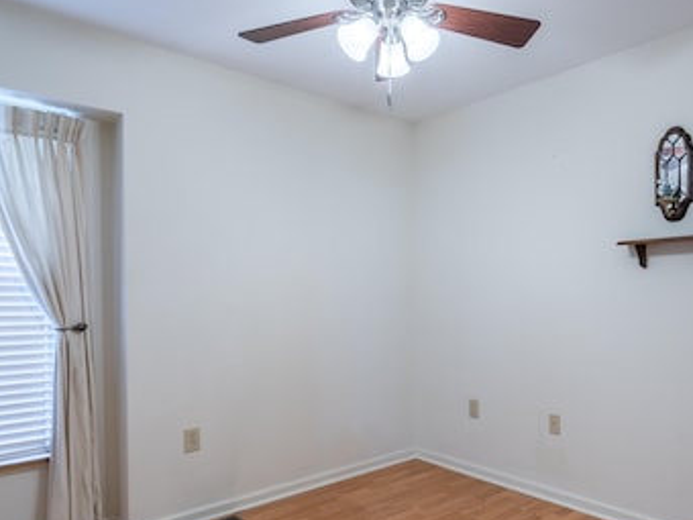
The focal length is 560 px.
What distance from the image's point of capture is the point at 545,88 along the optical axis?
3.17m

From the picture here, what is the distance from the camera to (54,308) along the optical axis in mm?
2742

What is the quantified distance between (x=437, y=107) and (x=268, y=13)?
1.51 meters

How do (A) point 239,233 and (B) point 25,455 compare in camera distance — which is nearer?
(B) point 25,455

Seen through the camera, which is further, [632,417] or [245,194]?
[245,194]

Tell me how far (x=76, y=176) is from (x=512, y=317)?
8.05 ft

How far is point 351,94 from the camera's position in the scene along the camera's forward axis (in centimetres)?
355

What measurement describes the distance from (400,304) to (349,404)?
2.63 feet

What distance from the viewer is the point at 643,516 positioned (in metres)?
2.56

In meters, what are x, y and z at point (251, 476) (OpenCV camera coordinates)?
(-0.52, 1.24, 3.16)

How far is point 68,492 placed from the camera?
2668 millimetres

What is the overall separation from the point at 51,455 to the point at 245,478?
0.97m

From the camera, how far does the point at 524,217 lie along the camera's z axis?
3249 millimetres

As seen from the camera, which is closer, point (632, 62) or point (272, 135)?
point (632, 62)

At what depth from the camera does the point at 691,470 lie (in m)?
2.39

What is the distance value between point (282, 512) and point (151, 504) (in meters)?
0.67

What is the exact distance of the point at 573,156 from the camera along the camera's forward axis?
3.00 metres

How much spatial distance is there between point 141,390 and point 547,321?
2202mm

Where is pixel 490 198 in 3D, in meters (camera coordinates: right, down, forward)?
(0.93, -0.38, 3.47)

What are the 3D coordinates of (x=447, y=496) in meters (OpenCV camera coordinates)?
(0.60, 1.39, 3.12)

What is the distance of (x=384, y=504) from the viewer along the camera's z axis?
120 inches
